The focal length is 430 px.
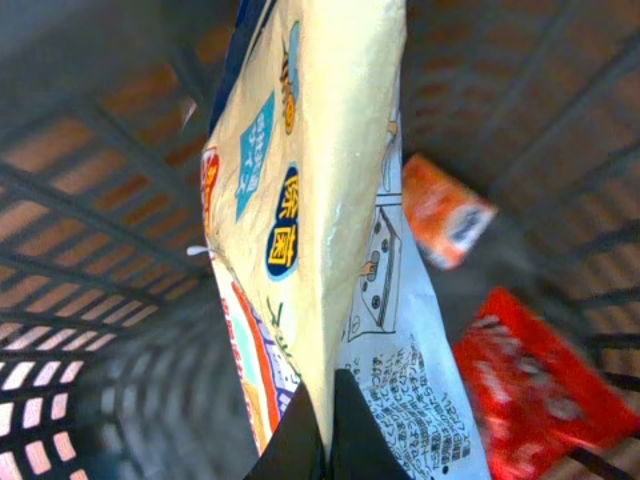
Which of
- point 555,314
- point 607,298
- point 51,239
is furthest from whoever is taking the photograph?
point 555,314

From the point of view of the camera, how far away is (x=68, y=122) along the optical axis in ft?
0.46

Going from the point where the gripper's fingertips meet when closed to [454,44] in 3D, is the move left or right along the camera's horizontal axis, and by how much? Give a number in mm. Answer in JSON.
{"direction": "right", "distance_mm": 67}

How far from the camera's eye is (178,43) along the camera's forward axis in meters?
0.14

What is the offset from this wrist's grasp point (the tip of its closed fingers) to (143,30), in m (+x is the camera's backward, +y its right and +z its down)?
(-0.031, -0.053, -0.095)

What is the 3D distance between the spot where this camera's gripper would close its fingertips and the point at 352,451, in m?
0.03

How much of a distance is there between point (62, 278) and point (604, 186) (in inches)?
11.15

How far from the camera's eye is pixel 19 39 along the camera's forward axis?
11.1 cm

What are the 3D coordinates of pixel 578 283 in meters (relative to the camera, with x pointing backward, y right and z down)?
(-0.289, 0.177, 0.030)

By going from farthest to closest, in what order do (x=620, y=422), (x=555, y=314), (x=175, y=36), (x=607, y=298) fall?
(x=555, y=314) → (x=607, y=298) → (x=620, y=422) → (x=175, y=36)

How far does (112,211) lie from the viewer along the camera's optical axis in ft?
0.64

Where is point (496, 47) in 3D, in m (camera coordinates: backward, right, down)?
(-0.218, 0.091, -0.099)

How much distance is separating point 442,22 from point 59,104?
0.17 m

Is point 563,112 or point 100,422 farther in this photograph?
point 100,422

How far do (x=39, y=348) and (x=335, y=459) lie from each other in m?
0.27

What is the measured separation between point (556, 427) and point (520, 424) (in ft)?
0.07

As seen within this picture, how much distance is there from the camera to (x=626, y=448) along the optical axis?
23.7 cm

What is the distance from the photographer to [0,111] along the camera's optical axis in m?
0.12

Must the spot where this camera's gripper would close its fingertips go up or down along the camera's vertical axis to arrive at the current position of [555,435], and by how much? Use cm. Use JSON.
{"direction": "down", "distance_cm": 8.3}

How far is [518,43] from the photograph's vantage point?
21.1 centimetres

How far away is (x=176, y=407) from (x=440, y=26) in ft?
1.01

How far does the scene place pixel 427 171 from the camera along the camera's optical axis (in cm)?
31.8

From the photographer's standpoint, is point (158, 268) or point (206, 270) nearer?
point (158, 268)

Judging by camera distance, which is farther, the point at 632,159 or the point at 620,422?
the point at 620,422

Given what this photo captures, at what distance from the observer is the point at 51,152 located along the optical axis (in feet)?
0.48

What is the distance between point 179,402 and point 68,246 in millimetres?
176

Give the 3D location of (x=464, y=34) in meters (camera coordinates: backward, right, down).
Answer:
(-0.214, 0.073, -0.103)
